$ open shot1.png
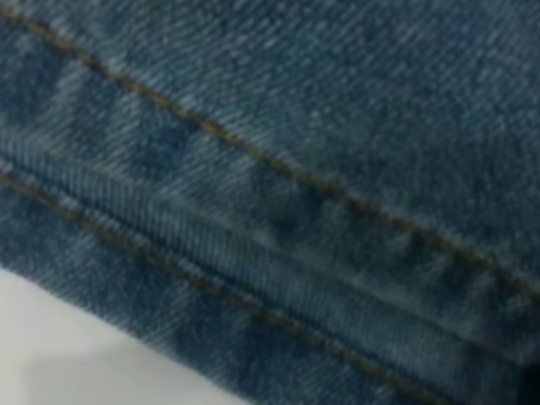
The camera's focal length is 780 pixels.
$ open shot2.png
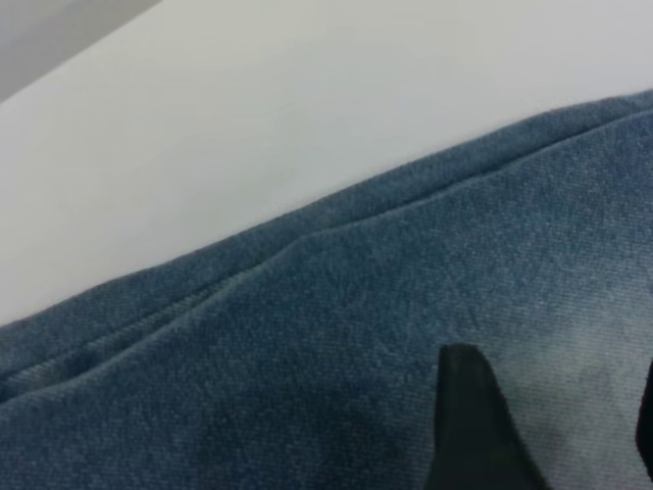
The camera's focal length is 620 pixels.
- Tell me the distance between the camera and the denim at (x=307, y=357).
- 15.0 cm, roughly.
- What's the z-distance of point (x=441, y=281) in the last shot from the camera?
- I'd say 15.8 cm.
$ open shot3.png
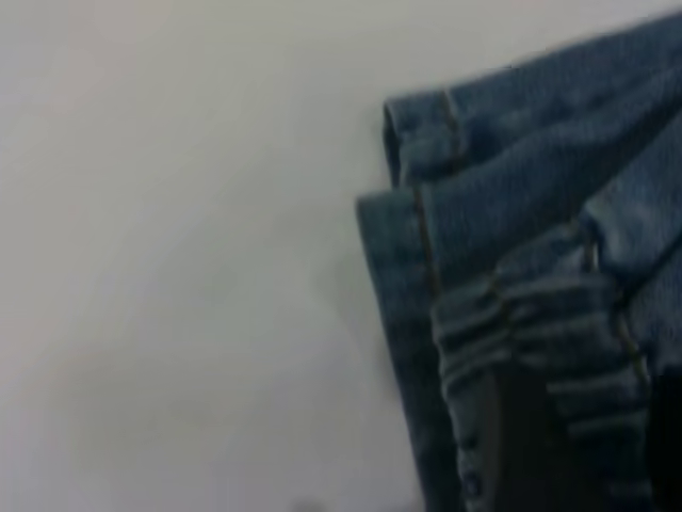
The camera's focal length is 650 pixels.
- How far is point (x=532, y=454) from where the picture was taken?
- Approximately 9.1 cm.
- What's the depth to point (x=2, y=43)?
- Depth: 23.5 cm.
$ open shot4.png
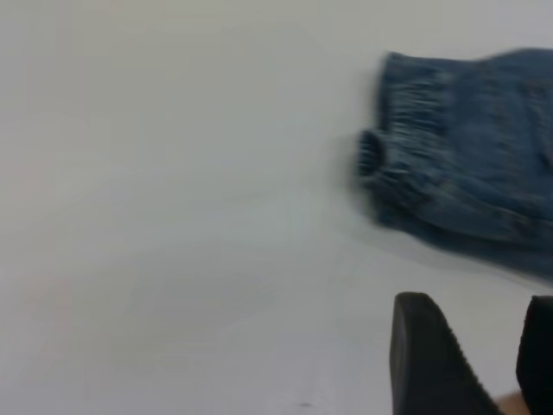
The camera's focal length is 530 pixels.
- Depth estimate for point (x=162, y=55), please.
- Close to 54.6 cm.
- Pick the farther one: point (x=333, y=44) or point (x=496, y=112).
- I think point (x=333, y=44).
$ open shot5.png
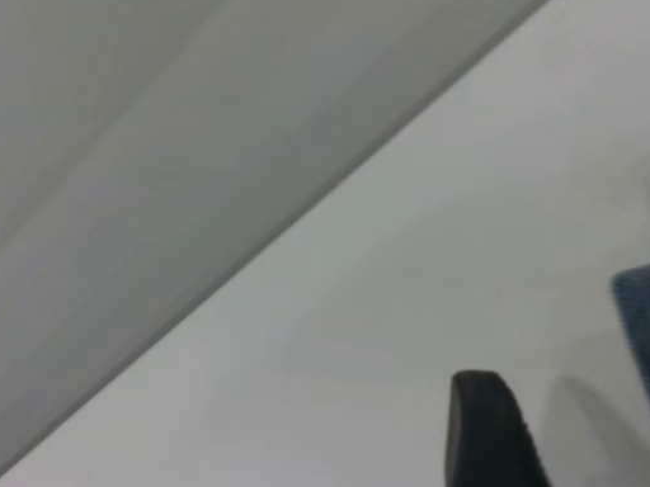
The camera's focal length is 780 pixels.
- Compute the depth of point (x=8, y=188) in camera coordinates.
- About 26.7 cm from the camera.
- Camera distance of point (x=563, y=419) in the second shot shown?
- It's about 15.0 cm away.
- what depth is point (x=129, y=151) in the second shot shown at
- The camera is 19.1 cm from point (x=129, y=151) in the second shot shown.
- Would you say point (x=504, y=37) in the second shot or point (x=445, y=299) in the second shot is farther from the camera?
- Point (x=504, y=37) in the second shot is the farther one.
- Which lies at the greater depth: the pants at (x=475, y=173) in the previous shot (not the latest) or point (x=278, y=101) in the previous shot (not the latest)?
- Point (x=278, y=101) in the previous shot (not the latest) is the farther one.
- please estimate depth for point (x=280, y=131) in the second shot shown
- Point (x=280, y=131) in the second shot shown sits about 19.7 cm away.
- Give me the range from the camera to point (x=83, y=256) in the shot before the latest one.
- Around 43.9 cm.
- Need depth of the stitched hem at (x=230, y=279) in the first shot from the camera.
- Depth: 11.9 cm.
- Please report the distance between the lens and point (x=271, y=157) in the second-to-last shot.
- The camera is 49.6 cm from point (x=271, y=157) in the second-to-last shot.
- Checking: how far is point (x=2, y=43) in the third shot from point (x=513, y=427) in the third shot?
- I'd say 22.6 cm.
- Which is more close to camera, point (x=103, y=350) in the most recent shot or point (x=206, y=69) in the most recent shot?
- That's point (x=206, y=69) in the most recent shot.
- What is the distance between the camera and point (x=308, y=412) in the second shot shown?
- It's about 14.6 cm away.
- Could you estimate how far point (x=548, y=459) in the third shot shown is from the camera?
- 9.0 cm from the camera.
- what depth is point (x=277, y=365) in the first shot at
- About 11.8 cm.
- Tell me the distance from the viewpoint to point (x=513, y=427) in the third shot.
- The camera is 9.8 cm from point (x=513, y=427) in the third shot.
